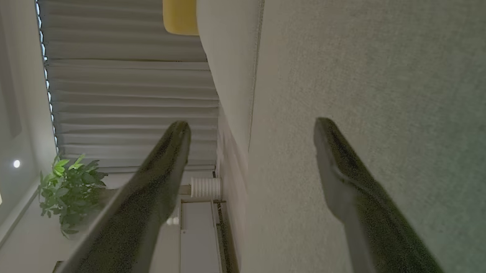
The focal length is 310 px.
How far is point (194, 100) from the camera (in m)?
3.939
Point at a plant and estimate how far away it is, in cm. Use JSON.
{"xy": [72, 186], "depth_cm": 315.1}
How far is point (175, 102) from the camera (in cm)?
391.7
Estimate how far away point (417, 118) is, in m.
0.131
